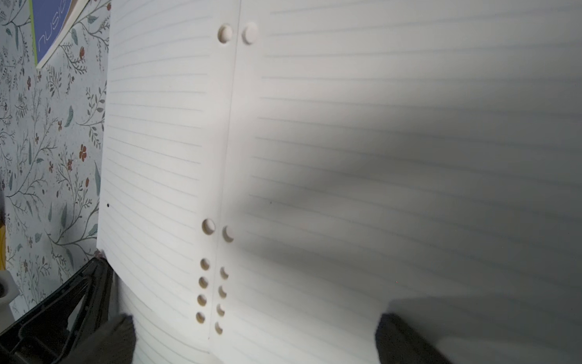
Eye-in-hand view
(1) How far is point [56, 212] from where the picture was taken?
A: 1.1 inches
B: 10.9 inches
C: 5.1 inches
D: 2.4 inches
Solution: B
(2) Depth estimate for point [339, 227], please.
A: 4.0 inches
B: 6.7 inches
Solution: A
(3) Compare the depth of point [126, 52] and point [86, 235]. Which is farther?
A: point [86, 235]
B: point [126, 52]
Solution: A
